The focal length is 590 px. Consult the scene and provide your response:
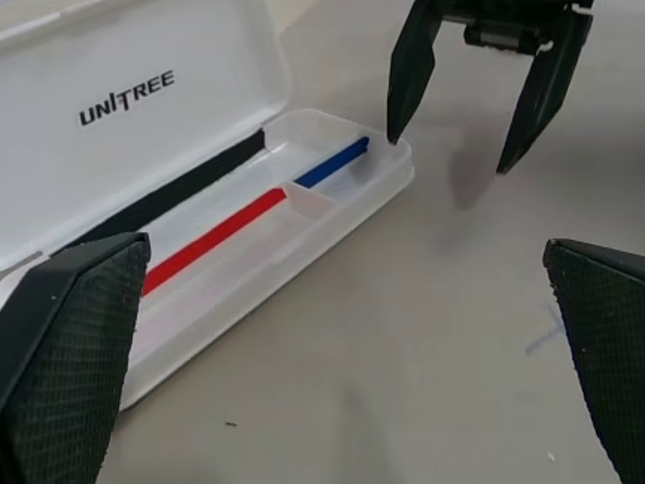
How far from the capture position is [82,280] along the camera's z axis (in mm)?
76

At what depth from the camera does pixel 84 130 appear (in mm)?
270

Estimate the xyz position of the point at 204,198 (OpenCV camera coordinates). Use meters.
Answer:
(-0.064, -0.023, 0.316)

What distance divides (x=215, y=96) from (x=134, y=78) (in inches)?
1.89

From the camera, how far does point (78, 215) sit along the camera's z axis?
11.09 inches

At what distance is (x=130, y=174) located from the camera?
29.5 cm

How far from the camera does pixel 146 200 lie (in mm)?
299

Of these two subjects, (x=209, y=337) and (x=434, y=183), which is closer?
(x=209, y=337)

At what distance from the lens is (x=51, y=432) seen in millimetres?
66

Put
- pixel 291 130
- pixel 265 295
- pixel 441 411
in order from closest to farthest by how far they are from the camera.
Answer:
pixel 441 411 < pixel 265 295 < pixel 291 130

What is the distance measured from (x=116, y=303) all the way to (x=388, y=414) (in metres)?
0.137

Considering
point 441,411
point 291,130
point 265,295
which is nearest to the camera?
point 441,411

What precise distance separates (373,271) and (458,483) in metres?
0.097

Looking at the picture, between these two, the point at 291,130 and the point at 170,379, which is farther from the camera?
the point at 291,130

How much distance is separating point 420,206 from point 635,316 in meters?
0.207

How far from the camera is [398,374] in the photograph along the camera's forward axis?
0.703 ft

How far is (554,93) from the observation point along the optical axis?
251 millimetres

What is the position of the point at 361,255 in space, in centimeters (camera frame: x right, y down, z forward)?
(1.7, 0.6, 26.3)

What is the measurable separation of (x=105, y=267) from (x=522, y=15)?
24.2cm

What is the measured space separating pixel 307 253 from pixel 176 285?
61 millimetres

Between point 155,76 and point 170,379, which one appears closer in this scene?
point 170,379

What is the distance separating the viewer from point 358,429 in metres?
0.200

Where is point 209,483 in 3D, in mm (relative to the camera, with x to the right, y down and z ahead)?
(-37, 78, 192)
